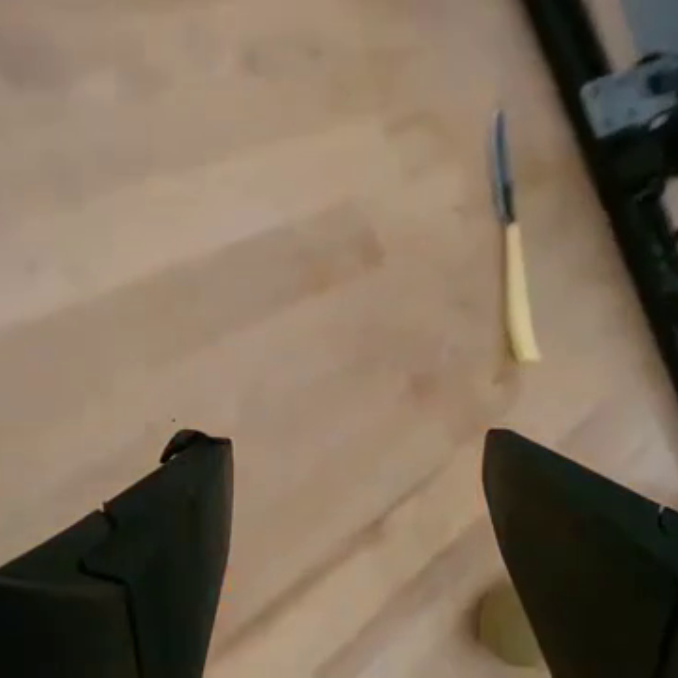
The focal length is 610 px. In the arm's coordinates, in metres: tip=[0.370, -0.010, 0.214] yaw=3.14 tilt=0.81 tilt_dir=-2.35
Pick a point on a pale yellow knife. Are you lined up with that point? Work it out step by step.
Pale yellow knife: pixel (518, 321)
Going straight down, the gripper lands at: (51, 460)
Error right in the picture ≈ 0.324 m
Error up in the picture ≈ 0.104 m
Picture right, in the arm's axes = (cos(yaw), sin(yaw)) = (cos(3.14), sin(3.14)) = (-1.000, 0.002)
Picture up, in the arm's axes = (-sin(yaw), cos(yaw)) = (-0.002, -1.000)
Move = error right × picture right + error up × picture up = 0.324 × (-1.000, 0.002) + 0.104 × (-0.002, -1.000) = (-0.324, -0.103) m
Target = tip + move = (0.370, -0.010) + (-0.324, -0.103) = (0.046, -0.113) m
Distance to move = √((-0.324)² + (-0.103)²) = 0.340 m
Lined up (within 0.02 m)? 0.340 ≥ 0.02, so no
